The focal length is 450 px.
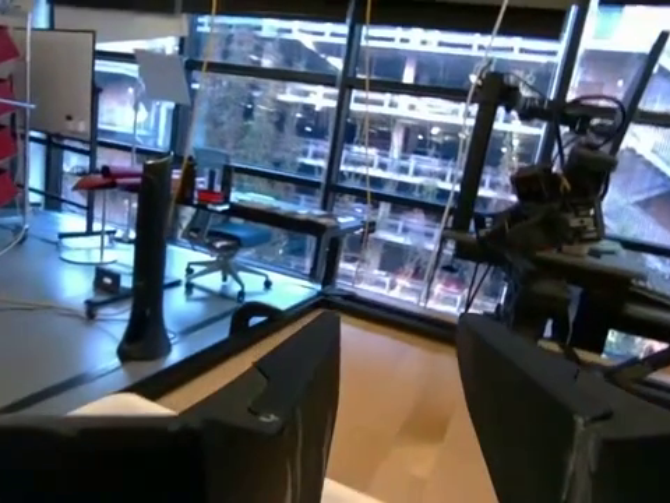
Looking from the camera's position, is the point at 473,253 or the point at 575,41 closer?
the point at 473,253

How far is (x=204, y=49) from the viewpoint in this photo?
379.7 cm

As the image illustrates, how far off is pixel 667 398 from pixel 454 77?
3.072 metres

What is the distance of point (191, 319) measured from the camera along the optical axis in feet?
9.259

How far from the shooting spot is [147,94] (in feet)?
12.363

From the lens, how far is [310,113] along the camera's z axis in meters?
3.641

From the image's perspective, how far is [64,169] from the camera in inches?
150.41

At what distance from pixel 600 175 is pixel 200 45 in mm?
3866

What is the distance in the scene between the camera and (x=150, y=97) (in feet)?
12.371

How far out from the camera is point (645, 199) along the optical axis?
3023 mm

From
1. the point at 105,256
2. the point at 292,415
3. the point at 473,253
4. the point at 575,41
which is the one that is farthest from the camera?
the point at 105,256

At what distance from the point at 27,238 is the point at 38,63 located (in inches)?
53.69

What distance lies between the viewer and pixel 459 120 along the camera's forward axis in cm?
335.4

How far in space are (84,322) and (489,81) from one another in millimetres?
2379

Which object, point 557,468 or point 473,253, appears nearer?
point 557,468

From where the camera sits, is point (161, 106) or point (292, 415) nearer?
point (292, 415)

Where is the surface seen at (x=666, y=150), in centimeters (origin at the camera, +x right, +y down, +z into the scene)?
(223.6, -68.2, 294.5)

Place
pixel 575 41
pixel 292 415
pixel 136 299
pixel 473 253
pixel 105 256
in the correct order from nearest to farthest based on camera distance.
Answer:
pixel 292 415 < pixel 473 253 < pixel 136 299 < pixel 575 41 < pixel 105 256

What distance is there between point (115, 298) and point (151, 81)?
1935mm

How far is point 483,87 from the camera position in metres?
1.075

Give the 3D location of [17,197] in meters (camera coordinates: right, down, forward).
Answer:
(-2.517, -0.426, 3.638)

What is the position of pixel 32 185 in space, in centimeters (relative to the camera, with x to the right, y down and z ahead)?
(-254.5, -55.8, 386.4)

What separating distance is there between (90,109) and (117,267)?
4.508 ft
